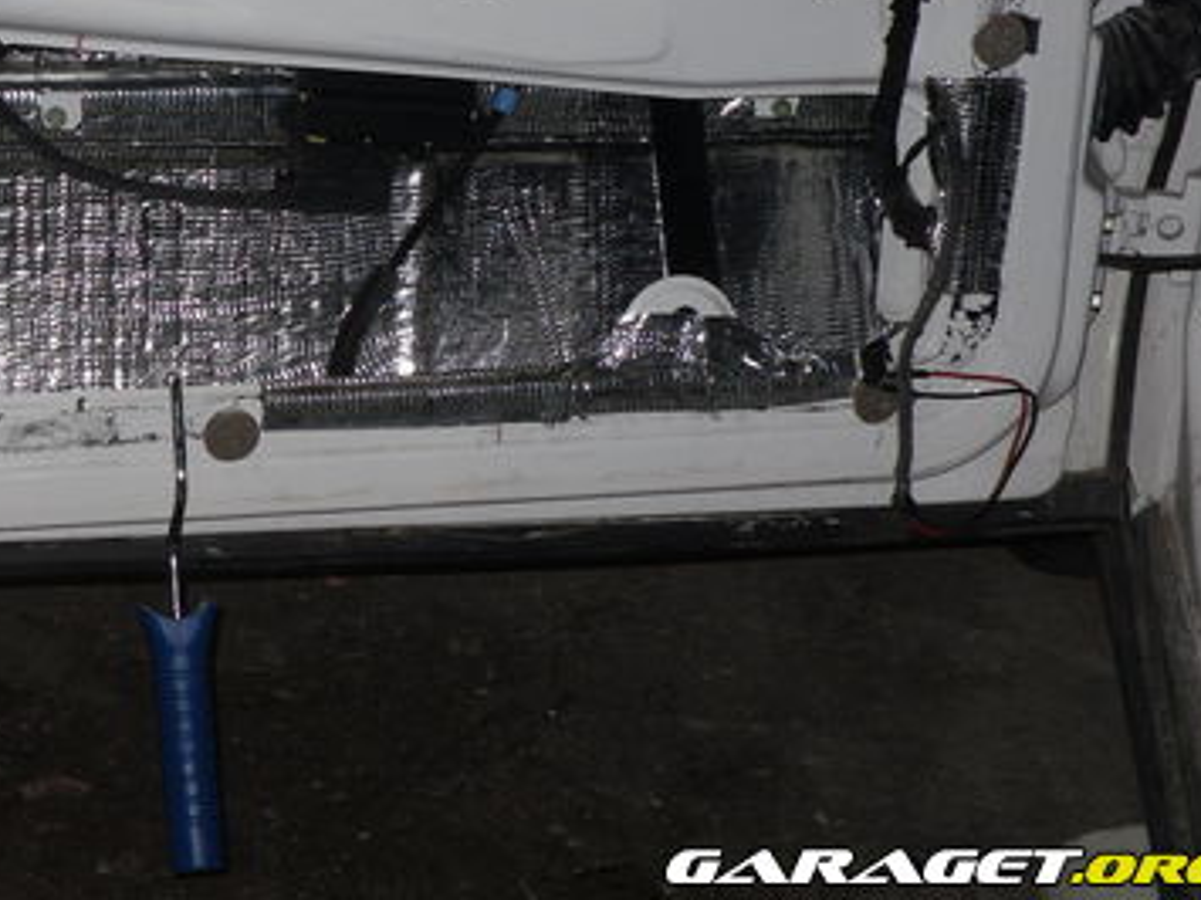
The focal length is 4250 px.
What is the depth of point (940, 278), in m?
2.306
